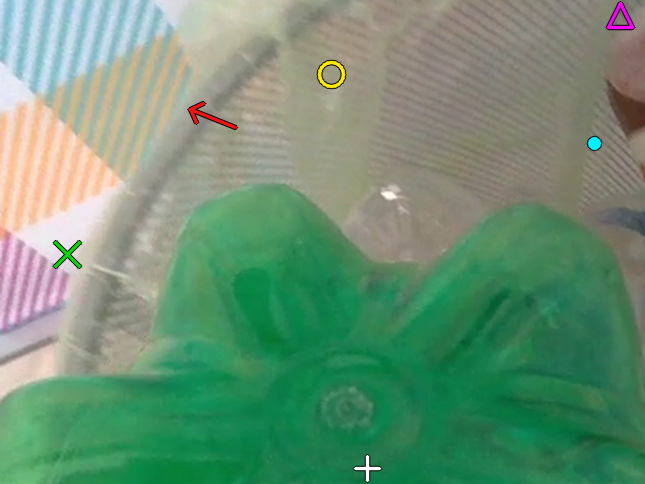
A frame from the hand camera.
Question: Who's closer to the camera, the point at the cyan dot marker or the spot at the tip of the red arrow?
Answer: spot at the tip of the red arrow

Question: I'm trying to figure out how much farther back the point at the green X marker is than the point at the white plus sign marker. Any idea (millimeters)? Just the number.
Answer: 460

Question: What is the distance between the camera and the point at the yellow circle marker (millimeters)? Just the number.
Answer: 216

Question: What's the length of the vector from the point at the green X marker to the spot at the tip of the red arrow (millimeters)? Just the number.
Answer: 364

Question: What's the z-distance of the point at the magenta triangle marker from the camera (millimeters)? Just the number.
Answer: 218

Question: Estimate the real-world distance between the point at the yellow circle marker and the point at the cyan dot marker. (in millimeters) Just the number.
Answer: 115

